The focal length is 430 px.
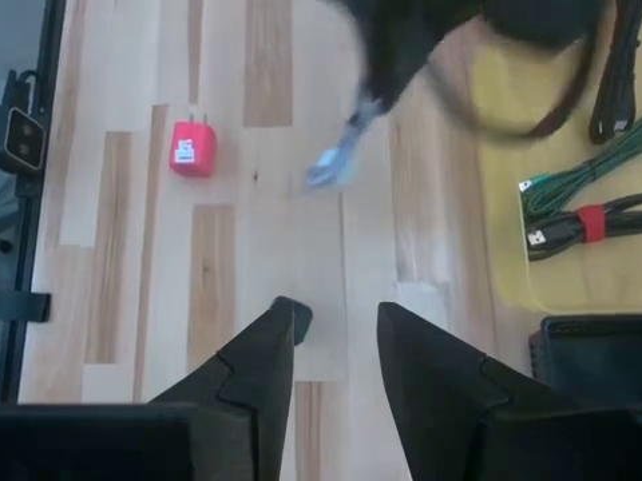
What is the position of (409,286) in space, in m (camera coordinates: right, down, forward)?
(0.074, 0.039, 0.372)

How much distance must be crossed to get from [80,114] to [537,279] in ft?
1.44

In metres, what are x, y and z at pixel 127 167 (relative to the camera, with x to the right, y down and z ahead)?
(-0.179, -0.067, 0.390)

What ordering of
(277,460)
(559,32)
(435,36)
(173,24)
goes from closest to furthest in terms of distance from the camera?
(277,460)
(559,32)
(435,36)
(173,24)

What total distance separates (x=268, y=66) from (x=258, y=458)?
40.9cm

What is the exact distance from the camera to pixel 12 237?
37.6cm

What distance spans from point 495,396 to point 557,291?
13.98 inches

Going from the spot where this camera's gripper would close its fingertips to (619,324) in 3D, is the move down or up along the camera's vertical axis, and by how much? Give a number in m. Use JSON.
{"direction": "down", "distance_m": 0.039}

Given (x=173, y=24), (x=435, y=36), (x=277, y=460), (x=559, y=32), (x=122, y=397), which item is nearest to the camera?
(x=277, y=460)

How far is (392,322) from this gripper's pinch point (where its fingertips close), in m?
0.02

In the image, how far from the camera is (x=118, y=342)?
356 mm

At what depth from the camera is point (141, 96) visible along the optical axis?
0.41 meters

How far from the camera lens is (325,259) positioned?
0.38 meters

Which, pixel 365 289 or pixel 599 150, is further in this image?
pixel 599 150

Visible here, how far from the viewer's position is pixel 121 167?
389 mm

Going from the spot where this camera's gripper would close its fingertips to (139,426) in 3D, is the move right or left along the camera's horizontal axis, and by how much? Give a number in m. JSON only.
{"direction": "left", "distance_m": 0.019}

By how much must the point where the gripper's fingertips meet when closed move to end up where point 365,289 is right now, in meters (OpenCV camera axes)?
(0.033, 0.022, 0.261)

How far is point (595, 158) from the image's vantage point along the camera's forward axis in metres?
0.39

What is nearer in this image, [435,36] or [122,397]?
[435,36]

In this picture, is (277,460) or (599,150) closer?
(277,460)

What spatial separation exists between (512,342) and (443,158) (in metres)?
0.17

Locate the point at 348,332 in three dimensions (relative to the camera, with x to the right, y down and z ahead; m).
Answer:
(0.022, 0.076, 0.362)

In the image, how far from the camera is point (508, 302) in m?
0.37

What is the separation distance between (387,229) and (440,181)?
66 mm

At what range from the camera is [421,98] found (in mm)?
410

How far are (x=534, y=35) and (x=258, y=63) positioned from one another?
27.6cm

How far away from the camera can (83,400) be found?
1.131 ft
